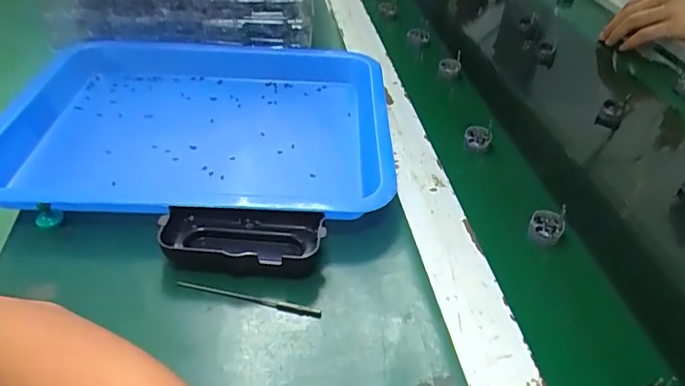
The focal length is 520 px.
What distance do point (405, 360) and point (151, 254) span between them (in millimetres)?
194

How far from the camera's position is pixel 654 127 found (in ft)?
3.677

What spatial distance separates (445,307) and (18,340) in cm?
24.0

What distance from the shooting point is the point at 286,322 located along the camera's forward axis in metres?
0.330

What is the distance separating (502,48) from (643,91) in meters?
0.607

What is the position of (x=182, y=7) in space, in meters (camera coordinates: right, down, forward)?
(-0.190, -0.220, 0.617)

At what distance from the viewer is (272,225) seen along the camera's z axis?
14.89 inches

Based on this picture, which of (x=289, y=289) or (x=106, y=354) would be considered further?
(x=289, y=289)

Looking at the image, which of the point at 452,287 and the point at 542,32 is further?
the point at 542,32

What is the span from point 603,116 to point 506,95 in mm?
498

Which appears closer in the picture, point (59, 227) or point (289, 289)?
point (289, 289)

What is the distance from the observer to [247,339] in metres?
0.319

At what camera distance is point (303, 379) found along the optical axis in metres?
0.301

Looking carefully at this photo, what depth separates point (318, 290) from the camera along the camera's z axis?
350 millimetres

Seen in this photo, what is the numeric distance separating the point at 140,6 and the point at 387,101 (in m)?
0.304

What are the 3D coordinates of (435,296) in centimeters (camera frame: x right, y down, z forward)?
(6.3, 6.9, 34.8)

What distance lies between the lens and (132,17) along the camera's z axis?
0.570 m

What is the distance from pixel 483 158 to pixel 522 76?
780 millimetres

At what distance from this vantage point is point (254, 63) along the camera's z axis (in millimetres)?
577

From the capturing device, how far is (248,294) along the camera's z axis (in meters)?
0.348

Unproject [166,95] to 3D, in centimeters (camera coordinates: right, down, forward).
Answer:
(-19.1, -10.6, 56.5)

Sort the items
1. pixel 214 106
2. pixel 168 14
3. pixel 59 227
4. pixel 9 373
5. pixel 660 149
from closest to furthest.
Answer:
pixel 9 373, pixel 59 227, pixel 214 106, pixel 168 14, pixel 660 149

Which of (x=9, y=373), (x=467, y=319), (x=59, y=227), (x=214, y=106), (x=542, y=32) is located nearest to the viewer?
(x=9, y=373)
